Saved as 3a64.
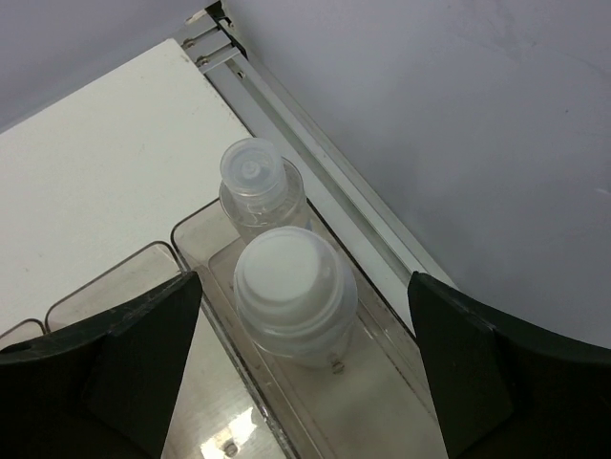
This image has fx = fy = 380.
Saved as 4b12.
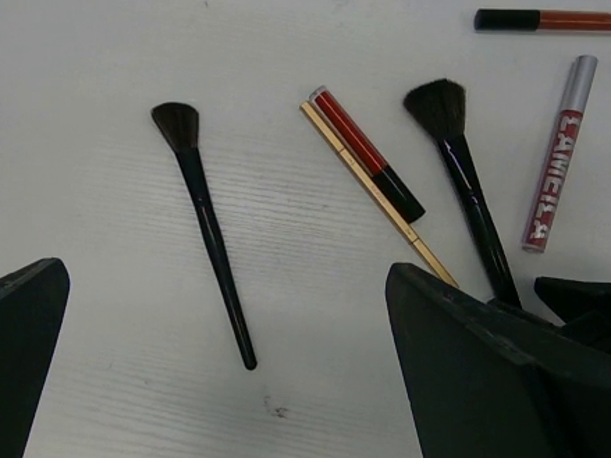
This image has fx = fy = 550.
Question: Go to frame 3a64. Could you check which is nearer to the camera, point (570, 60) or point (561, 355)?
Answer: point (561, 355)

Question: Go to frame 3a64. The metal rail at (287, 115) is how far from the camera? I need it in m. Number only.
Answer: 0.338

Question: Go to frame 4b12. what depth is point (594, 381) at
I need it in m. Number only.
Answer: 0.073

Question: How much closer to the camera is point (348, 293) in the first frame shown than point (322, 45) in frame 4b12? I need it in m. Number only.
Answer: 0.245

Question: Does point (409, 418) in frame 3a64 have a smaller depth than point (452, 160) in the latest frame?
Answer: Yes

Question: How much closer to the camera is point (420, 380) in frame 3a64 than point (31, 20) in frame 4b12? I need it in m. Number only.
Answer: 0.116

